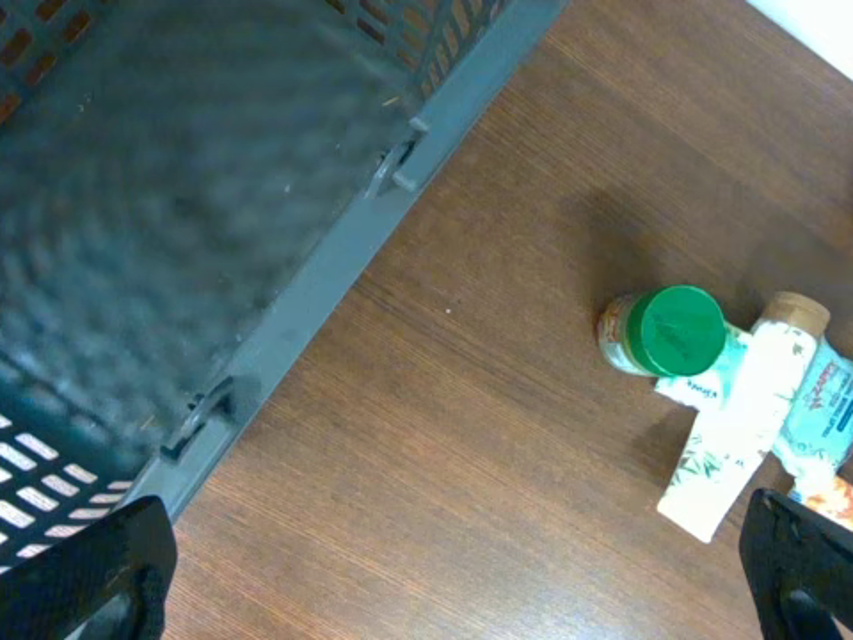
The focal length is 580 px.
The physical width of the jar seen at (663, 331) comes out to 6.0 centimeters.
